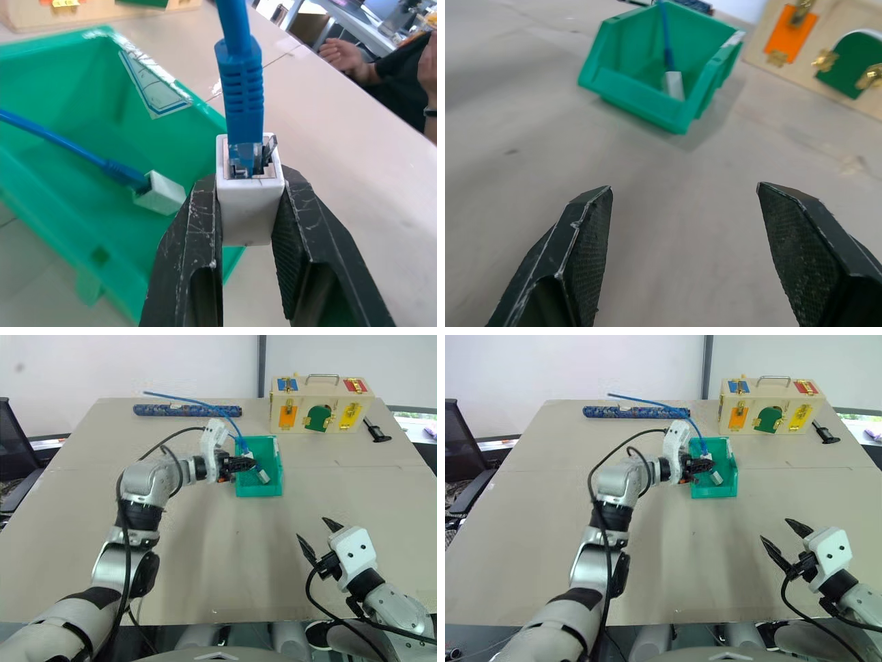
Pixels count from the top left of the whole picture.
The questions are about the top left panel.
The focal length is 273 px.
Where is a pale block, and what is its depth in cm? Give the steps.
Position in the image: (158, 193)
Opposite edges: (151, 210), (168, 178)
Size in the image = √((168 − 151)² + (210 − 178)²) = 36 px
Real size ≈ 2.5 cm
Distance from the camera = focal length × real size ÷ size in the image = 273 × 2.5 ÷ 36 = 19.0 cm
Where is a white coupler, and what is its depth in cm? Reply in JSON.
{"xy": [249, 193], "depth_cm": 7.4}
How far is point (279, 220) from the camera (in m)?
0.07
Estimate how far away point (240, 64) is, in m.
0.07
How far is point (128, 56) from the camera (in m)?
0.18
